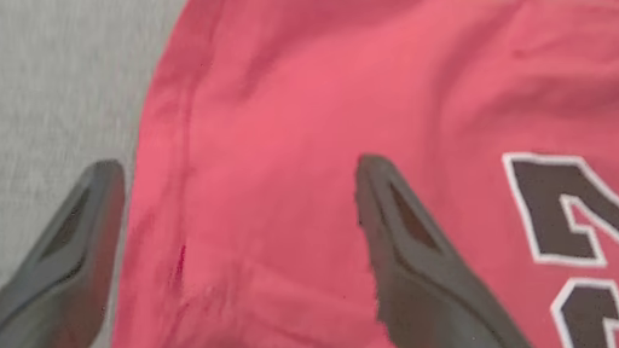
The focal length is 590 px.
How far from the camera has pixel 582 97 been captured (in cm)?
26.0

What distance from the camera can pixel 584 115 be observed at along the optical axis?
0.855 feet

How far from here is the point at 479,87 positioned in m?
0.247

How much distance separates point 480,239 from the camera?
21.1cm

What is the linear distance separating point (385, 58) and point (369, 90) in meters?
0.021

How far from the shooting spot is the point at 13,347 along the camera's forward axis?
6.7 centimetres

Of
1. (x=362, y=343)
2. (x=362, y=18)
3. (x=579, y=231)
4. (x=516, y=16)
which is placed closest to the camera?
(x=362, y=343)

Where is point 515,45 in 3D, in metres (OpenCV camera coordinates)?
(0.091, -0.058, 0.272)

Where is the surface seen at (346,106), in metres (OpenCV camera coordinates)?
(0.013, -0.025, 0.215)

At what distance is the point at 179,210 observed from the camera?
17.3 cm

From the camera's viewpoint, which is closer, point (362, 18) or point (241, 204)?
point (241, 204)

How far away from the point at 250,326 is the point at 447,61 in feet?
0.467

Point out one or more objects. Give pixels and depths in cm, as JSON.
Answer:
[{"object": "garment", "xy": [429, 76], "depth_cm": 23.6}]

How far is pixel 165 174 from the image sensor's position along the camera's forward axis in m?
0.177

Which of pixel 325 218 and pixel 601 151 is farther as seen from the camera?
pixel 601 151

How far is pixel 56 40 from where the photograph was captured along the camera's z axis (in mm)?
208

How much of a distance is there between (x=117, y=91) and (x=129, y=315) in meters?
0.084

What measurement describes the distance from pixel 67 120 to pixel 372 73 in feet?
0.375
